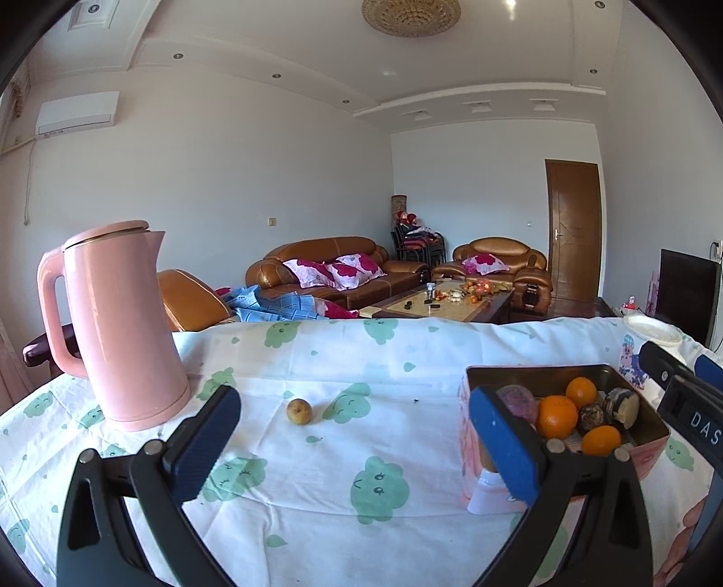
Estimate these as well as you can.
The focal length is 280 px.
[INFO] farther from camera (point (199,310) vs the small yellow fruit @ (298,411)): point (199,310)
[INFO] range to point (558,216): 3.11 m
